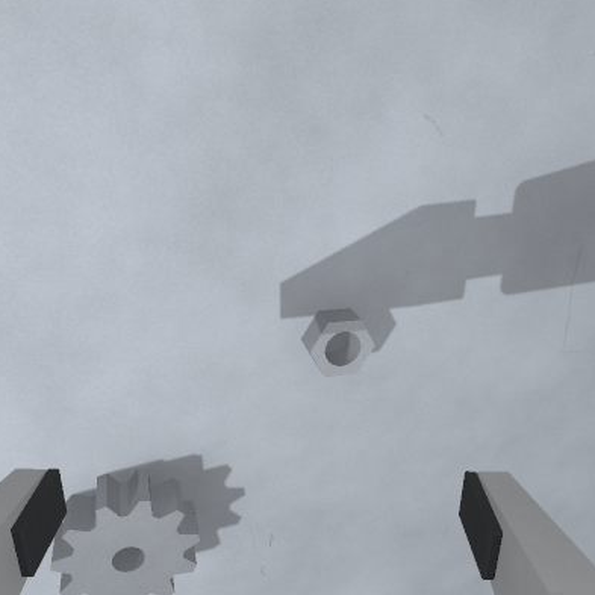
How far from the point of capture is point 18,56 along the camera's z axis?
0.133 meters

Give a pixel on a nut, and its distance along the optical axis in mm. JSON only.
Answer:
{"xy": [344, 355], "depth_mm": 186}

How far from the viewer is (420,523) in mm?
233

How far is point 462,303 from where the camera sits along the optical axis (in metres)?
0.198

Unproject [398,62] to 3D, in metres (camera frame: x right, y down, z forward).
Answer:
(0.029, -0.068, 0.161)

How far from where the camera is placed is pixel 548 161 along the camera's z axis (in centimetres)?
18.7

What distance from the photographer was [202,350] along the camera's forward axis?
175 mm

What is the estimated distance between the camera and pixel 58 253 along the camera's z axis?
0.152 m

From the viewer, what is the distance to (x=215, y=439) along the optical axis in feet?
0.619

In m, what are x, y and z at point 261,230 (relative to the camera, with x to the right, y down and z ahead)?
(-0.011, -0.020, 0.167)

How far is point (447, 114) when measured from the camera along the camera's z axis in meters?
0.171

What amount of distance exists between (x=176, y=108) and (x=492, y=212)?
0.108 metres

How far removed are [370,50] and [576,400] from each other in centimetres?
16.7

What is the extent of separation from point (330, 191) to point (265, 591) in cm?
15.8

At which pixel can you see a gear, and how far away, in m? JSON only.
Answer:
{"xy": [121, 529], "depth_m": 0.172}

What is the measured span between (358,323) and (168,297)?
0.059 meters
